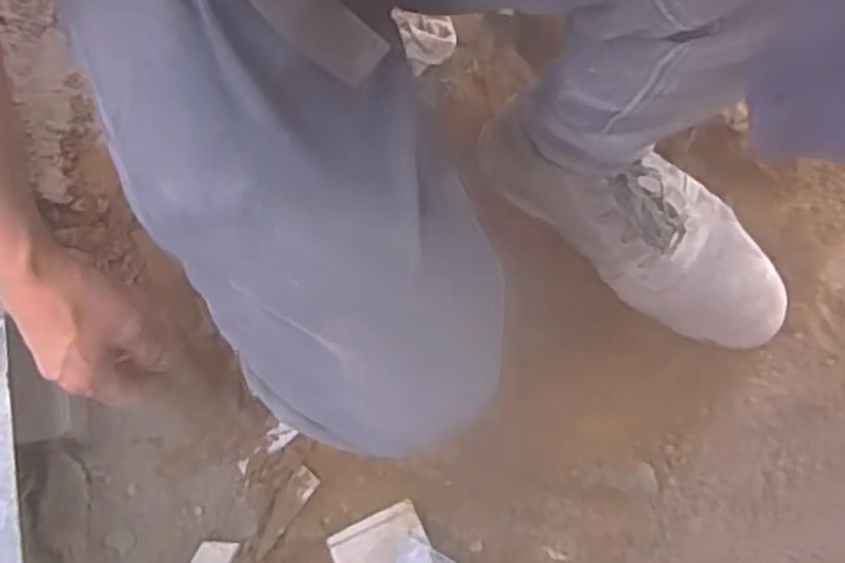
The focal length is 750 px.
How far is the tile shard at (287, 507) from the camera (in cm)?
62.0
